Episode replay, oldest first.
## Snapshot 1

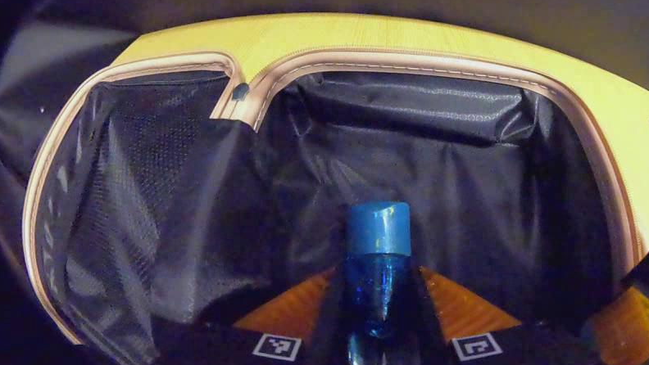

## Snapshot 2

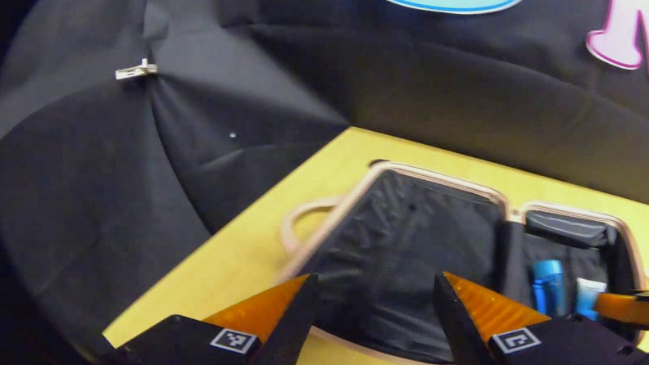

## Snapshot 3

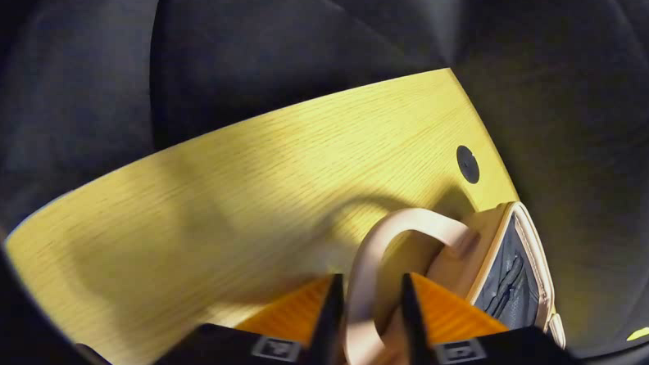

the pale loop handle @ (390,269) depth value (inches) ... 7.9
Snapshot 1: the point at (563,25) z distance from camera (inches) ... 6.8
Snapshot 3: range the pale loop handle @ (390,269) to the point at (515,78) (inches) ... 11.7
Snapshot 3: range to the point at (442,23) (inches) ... 10.1
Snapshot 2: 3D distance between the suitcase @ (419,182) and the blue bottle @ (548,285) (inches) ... 10.7
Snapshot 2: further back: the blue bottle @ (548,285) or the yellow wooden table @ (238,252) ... yellow wooden table
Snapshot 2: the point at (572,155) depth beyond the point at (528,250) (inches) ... 2.1
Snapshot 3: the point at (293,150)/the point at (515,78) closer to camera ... point at (293,150)
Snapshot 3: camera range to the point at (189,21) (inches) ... 8.8
